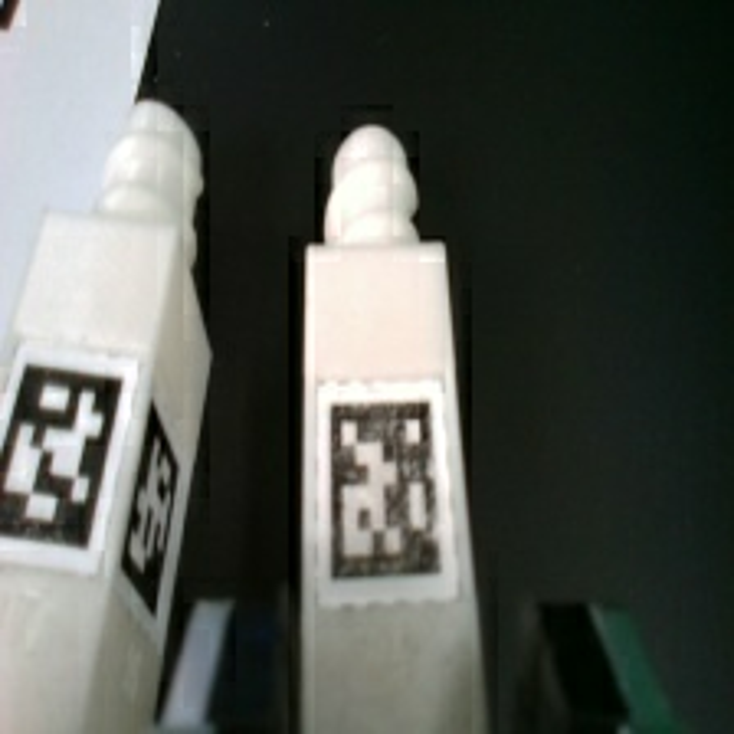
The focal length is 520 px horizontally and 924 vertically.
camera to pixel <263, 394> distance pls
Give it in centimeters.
13.4 centimeters.
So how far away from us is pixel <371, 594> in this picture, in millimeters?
70 millimeters.
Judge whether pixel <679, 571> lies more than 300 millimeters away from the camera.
No.
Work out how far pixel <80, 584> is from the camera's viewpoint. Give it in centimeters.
8.9 centimeters.
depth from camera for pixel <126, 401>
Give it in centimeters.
10.0 centimeters.
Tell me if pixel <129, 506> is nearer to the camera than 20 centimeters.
Yes.
